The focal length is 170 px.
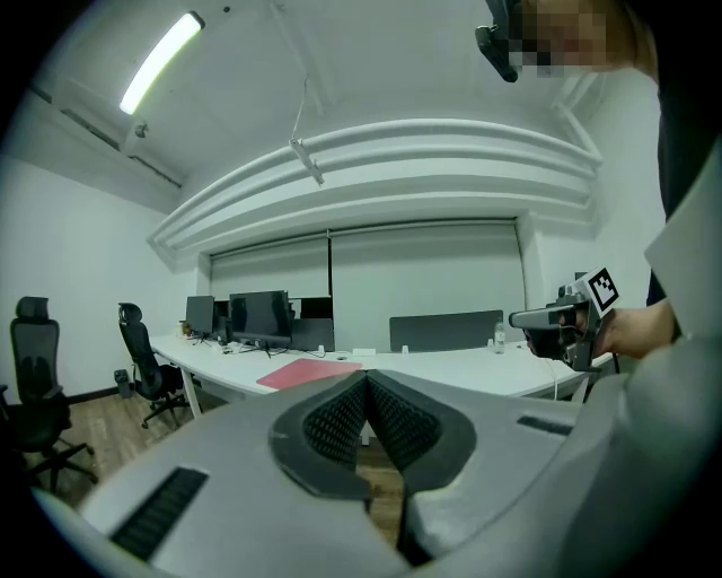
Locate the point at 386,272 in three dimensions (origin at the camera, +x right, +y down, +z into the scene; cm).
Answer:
(20.1, -12.9, 142.8)

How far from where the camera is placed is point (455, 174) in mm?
1060

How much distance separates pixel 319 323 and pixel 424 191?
1327mm

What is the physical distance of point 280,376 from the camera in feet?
2.57

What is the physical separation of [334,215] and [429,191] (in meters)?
0.80

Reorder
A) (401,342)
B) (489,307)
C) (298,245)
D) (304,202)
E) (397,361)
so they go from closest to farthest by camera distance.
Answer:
(397,361), (401,342), (489,307), (304,202), (298,245)

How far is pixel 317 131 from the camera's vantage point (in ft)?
4.12

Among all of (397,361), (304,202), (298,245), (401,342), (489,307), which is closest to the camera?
(397,361)

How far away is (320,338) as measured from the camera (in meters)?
1.21

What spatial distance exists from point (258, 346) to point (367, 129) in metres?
1.74

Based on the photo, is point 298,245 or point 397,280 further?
point 298,245

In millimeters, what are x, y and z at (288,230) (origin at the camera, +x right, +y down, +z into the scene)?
(-703, -539, 1492)

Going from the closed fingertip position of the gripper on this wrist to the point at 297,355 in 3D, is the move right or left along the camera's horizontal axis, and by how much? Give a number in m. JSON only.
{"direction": "left", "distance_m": 0.482}

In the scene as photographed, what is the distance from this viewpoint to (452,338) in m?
1.04

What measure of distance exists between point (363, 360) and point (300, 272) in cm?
103.8

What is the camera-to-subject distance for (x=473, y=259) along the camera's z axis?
4.247 ft

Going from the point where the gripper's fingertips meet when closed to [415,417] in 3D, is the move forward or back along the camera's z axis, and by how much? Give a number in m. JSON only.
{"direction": "back", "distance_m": 0.051}

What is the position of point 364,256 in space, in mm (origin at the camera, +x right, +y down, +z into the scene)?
(20, -272, 1475)

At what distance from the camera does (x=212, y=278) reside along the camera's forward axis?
187.4 centimetres

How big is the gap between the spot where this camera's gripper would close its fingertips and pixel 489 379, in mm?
791

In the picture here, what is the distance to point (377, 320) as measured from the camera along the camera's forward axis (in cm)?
141.5

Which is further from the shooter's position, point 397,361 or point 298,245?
point 298,245

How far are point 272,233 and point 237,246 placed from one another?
0.63 metres

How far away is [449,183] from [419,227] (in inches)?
17.41

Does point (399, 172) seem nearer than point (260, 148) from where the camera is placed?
Yes

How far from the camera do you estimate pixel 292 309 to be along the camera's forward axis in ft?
5.22

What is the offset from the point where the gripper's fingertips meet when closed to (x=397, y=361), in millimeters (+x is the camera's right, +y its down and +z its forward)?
(199, 386, 843)
